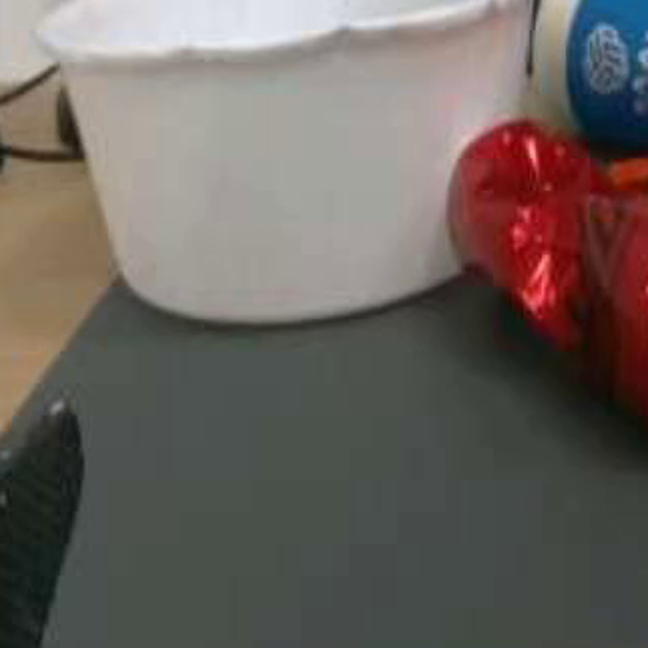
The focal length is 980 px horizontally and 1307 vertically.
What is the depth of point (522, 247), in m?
0.327
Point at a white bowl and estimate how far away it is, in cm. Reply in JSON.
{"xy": [279, 109], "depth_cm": 35.0}
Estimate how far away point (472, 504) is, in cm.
28.1
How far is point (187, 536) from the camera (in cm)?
28.3
